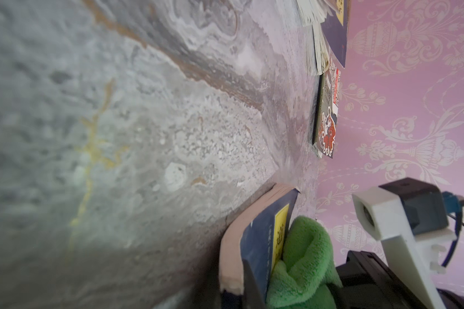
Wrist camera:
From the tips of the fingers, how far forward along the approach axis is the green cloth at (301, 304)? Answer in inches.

I'd say 0.9 inches.

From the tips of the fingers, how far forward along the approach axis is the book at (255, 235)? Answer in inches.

I'd say 0.8 inches.

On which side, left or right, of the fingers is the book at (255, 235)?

The book at (255, 235)? right.

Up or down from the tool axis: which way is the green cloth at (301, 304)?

It's down.

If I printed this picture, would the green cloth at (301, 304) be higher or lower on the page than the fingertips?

The green cloth at (301, 304) is lower in the picture.

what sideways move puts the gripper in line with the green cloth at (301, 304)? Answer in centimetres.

My estimate is 5.5 centimetres right.

